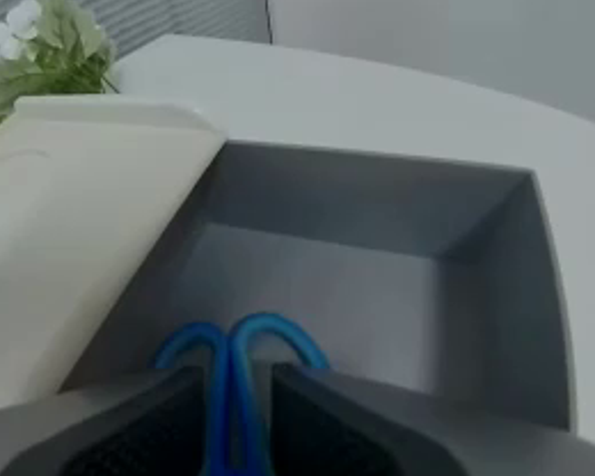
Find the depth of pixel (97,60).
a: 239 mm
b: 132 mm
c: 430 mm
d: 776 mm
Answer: a
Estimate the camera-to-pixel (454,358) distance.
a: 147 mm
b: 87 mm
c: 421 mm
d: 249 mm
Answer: a
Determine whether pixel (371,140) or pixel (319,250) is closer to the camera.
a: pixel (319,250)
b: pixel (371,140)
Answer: a
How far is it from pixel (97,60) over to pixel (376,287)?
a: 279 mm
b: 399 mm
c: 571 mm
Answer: a
